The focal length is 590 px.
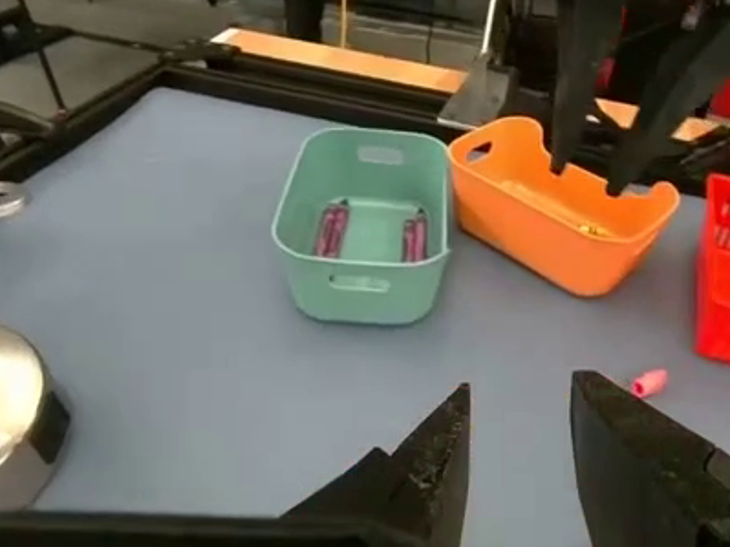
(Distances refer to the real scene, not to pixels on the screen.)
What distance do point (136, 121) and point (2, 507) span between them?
0.376m

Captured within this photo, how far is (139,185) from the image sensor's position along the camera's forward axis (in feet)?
1.614

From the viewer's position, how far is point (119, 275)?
0.414 metres

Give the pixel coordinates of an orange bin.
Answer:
[566, 209]

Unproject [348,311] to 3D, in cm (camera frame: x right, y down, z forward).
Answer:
(-0.9, 2.4, 36.4)

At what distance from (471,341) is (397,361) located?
0.049 m

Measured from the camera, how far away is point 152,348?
0.365m

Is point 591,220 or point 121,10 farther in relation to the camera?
point 121,10

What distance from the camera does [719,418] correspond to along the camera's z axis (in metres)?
0.316

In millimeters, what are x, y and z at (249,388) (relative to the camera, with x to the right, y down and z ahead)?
(-63, 65, 340)

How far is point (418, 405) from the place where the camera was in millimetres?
329

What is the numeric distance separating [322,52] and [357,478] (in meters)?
0.711

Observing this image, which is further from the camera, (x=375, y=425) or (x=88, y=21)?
(x=88, y=21)

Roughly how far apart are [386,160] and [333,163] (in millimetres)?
40

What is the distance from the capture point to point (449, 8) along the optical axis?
9.697ft

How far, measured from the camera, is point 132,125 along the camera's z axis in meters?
0.564

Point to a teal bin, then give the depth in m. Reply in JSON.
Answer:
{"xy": [365, 227], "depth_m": 0.451}

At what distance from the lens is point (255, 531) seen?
36 mm

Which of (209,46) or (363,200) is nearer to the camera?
(363,200)
